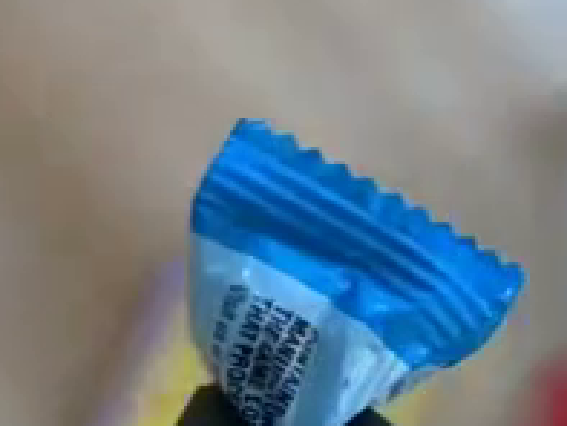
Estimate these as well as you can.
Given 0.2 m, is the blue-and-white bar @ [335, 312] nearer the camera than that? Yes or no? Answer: yes
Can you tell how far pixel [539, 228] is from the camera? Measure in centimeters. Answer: 29.0 cm
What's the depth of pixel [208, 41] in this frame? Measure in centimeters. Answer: 25.6 cm
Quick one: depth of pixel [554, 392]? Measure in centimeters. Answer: 28.3 cm
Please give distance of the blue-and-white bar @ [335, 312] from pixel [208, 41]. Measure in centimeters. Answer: 17.4 cm
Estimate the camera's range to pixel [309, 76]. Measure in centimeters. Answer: 26.6 cm
